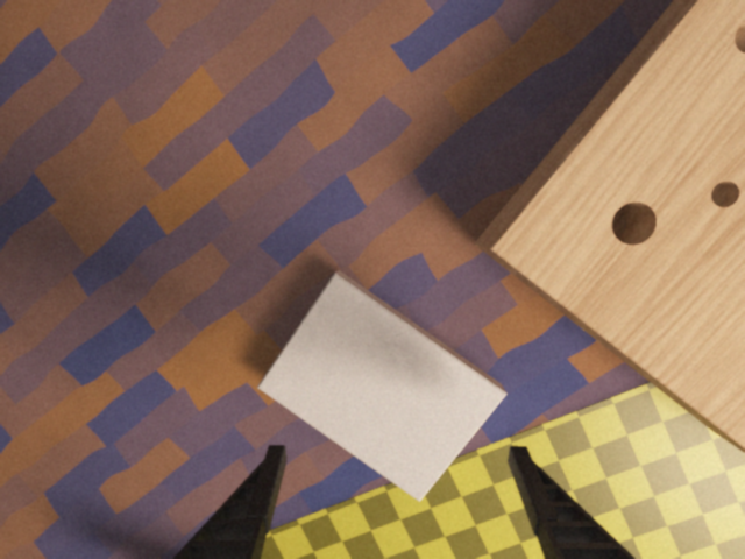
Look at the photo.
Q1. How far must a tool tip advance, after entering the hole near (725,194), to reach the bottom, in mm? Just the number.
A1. 5

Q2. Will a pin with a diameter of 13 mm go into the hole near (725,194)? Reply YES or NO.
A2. NO

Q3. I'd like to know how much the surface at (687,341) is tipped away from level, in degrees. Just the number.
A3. 0

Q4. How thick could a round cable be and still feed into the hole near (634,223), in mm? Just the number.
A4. 14

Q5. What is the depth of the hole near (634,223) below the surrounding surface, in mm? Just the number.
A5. 19

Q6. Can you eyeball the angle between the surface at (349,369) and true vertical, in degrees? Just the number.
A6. 90

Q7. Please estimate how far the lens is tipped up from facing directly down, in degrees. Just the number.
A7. 9

